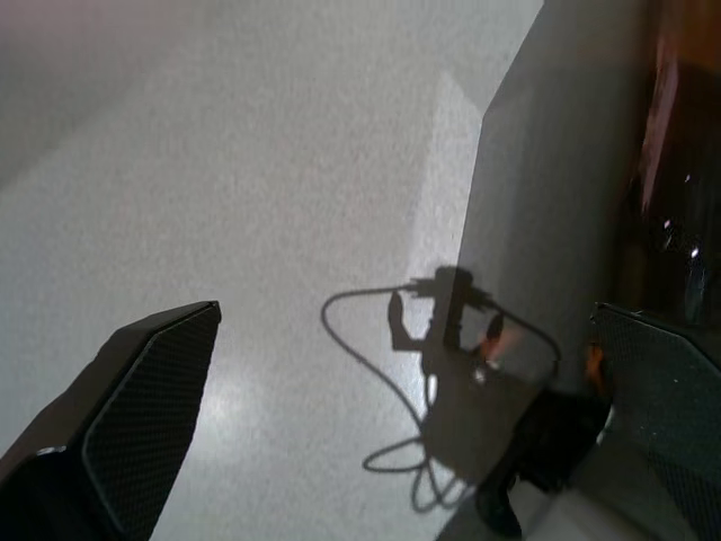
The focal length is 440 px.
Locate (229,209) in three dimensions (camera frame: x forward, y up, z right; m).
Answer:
(0.582, 0.086, -0.170)

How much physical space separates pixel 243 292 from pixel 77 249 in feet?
0.916

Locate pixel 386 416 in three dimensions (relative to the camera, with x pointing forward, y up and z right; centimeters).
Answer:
(50.3, -16.2, 3.3)

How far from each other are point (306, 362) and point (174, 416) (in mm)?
452

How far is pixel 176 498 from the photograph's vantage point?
55.5 centimetres

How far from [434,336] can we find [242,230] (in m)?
0.278

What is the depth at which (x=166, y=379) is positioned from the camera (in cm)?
8.5

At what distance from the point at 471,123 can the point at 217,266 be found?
1.190 ft

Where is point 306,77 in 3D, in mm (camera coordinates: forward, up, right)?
(578, 259, -67)

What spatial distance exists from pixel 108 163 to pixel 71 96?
142mm

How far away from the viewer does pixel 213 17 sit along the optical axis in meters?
0.627

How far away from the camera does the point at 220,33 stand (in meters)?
0.621

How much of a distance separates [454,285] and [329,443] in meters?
0.233

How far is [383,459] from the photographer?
498mm

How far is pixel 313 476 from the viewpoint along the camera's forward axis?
514mm

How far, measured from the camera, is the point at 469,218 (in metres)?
0.490

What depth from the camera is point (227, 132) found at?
59.8 cm

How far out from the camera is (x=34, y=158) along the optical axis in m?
0.677
